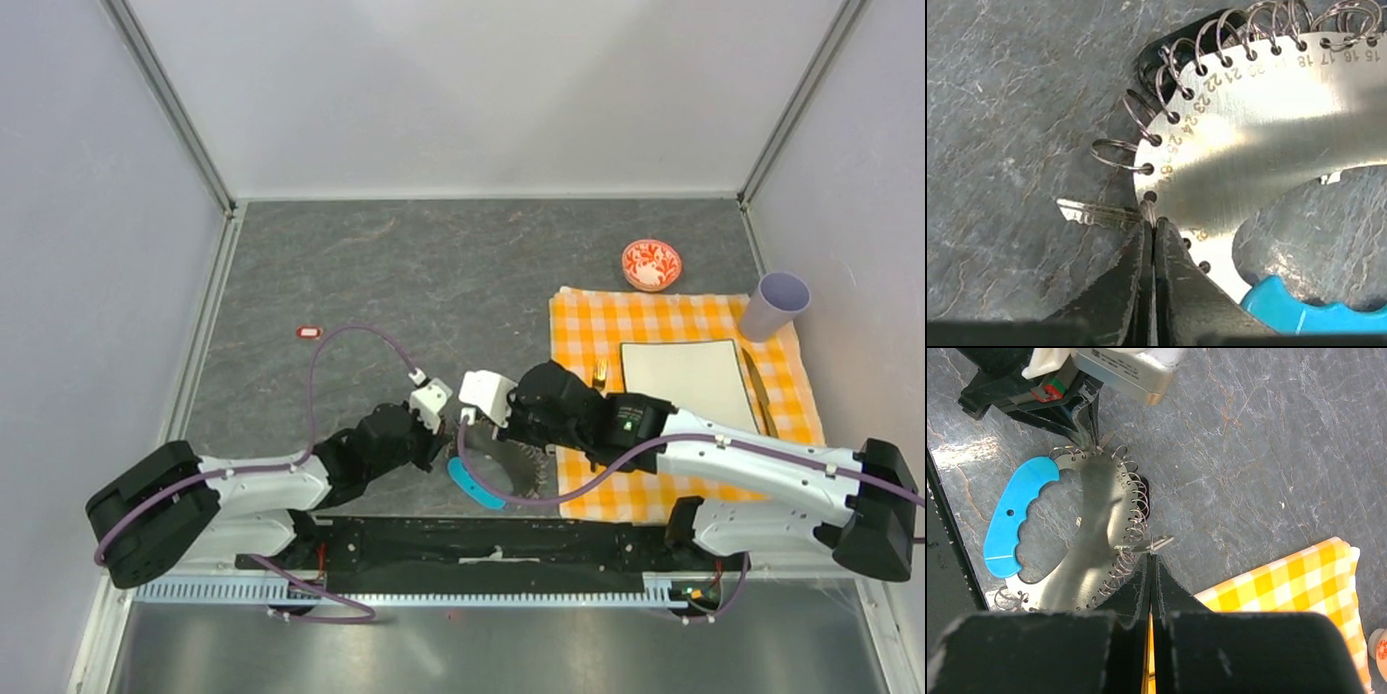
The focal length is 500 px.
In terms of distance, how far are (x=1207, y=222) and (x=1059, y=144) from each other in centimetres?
5.7

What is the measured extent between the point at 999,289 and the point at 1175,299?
3.54 inches

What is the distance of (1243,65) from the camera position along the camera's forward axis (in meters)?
0.177

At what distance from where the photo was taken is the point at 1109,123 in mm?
174

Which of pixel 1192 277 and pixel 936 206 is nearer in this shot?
pixel 1192 277

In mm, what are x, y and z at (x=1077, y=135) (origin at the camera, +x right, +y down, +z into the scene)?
(-27, -13, 172)

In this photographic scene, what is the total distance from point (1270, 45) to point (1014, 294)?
12.3 centimetres

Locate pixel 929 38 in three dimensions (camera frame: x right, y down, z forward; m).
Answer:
(-0.078, -0.046, 0.172)

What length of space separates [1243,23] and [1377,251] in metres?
0.096

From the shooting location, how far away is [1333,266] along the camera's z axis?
17.6cm

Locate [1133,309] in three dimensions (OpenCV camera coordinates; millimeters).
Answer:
(-4, 24, 86)

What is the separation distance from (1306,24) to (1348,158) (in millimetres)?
54

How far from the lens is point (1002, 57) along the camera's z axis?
174 mm

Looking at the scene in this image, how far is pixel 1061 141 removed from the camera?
0.171m

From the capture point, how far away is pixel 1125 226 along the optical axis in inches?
6.64

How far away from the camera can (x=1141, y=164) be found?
16.9 centimetres

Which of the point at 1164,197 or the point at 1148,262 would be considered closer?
the point at 1148,262

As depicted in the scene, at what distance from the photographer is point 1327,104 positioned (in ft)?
0.593

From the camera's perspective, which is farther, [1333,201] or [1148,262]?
[1333,201]

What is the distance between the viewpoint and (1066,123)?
173 mm
